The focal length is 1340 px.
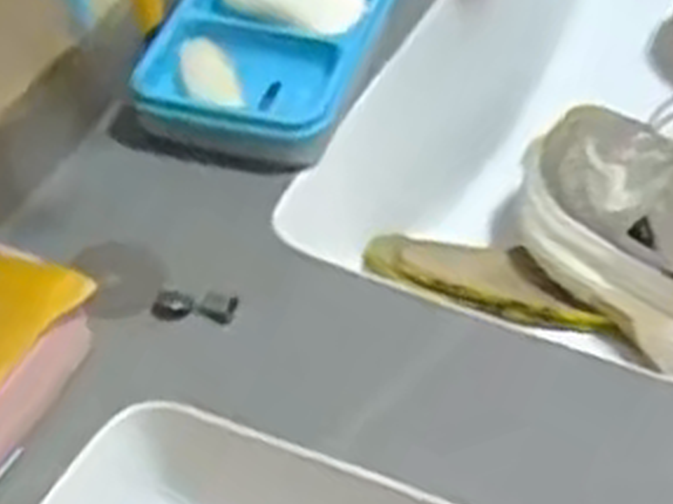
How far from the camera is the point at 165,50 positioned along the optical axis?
788 millimetres

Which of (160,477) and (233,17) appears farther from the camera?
(233,17)

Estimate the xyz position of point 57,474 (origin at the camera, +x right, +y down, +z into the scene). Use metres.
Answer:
(-0.132, 0.105, 0.625)

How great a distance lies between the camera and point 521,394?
60.6cm

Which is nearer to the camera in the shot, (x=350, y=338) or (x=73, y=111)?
(x=350, y=338)

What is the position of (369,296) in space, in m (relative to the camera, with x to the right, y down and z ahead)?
(0.016, 0.022, 0.666)

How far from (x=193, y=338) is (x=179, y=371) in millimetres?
20

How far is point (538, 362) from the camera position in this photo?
622mm

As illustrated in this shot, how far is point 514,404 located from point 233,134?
0.23 m

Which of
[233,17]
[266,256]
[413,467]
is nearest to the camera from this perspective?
[413,467]

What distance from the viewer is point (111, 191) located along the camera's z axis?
2.395 ft

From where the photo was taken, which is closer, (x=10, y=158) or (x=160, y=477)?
(x=160, y=477)

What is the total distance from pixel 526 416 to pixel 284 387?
0.373 feet

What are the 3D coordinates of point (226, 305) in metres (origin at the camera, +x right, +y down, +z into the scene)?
(-0.055, 0.027, 0.665)

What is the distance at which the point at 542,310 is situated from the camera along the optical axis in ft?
2.48

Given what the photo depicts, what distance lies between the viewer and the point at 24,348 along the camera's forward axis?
0.62 meters

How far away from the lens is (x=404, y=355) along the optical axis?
63.2cm

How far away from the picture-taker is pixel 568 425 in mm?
596

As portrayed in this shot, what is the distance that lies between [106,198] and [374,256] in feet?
0.53

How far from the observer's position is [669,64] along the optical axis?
3.184ft

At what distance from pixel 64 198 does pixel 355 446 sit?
228 mm

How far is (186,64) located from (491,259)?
211 millimetres

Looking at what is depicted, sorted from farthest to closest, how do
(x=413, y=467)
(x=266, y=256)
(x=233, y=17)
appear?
(x=233, y=17)
(x=266, y=256)
(x=413, y=467)
